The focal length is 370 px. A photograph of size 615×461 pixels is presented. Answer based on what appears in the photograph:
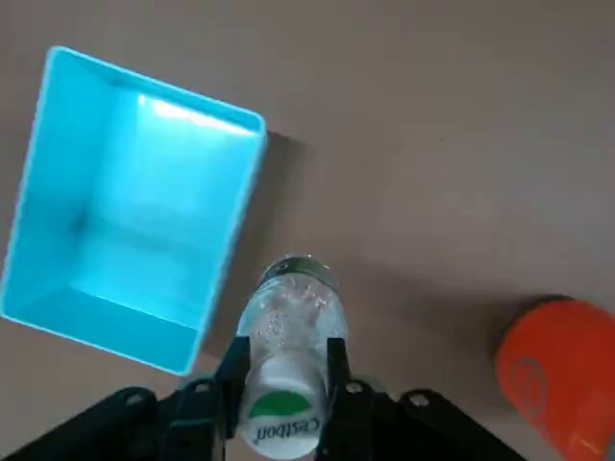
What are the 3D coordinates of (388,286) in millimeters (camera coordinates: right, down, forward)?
(113, 72, 532)

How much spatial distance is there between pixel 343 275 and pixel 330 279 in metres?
0.324

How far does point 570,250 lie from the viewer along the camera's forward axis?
517 millimetres

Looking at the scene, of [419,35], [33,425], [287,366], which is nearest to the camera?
[287,366]

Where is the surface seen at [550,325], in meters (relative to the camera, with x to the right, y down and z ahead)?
(0.295, 0.110, 0.453)

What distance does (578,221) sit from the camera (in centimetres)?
51.1

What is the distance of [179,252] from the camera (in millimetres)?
529

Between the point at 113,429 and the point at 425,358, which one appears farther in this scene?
the point at 425,358

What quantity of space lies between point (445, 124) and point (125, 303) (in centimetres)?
51.6

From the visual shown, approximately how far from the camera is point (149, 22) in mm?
481

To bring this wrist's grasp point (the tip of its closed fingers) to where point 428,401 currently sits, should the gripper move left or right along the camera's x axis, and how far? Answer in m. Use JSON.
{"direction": "right", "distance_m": 0.040}

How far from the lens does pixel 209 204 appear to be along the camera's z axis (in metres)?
0.516

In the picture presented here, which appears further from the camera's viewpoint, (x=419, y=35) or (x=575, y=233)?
(x=575, y=233)

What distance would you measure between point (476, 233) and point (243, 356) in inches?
18.23

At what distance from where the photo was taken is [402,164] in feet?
1.651

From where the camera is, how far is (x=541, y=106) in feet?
1.599

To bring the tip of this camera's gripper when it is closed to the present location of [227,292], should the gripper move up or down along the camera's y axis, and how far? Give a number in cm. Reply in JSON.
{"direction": "down", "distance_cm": 3.1}

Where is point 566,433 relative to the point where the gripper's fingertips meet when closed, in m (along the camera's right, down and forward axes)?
(0.264, 0.146, 0.212)

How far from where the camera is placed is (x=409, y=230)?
51.8 centimetres

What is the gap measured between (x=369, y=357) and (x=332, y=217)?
21.6 centimetres

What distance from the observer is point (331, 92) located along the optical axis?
1.608ft

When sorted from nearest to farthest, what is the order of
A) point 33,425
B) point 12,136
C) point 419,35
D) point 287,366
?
point 287,366 < point 419,35 < point 12,136 < point 33,425

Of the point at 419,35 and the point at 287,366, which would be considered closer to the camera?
the point at 287,366

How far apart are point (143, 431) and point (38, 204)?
470 millimetres

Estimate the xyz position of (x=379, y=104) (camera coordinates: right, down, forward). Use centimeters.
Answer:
(9.2, -17.4, 49.1)

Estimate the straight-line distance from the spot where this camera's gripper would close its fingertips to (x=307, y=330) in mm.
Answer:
13
